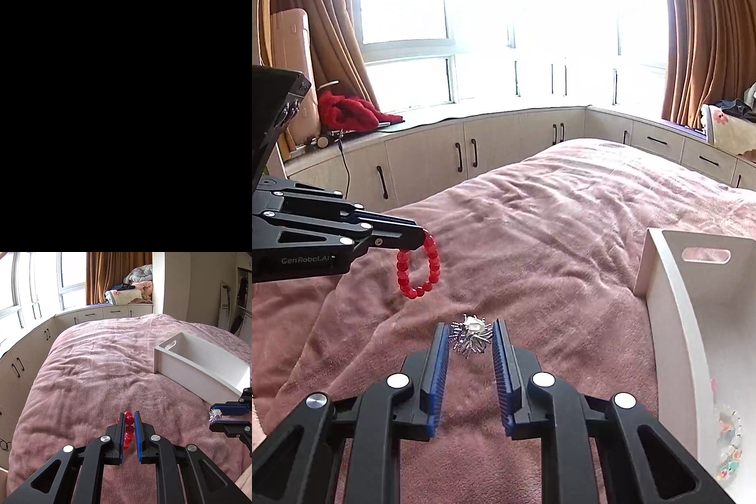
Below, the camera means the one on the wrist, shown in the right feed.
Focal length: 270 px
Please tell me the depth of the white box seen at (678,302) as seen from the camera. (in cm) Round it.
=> Looks like 18 centimetres.
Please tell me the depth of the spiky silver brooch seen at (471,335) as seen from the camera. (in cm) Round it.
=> Looks like 12 centimetres.
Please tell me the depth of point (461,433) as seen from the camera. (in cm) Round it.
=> Looks like 19 centimetres.
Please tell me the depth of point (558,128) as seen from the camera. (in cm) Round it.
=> Looks like 149 centimetres.
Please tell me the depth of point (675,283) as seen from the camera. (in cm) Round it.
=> Looks like 20 centimetres.
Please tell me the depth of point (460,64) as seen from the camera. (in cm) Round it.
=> Looks like 151 centimetres.
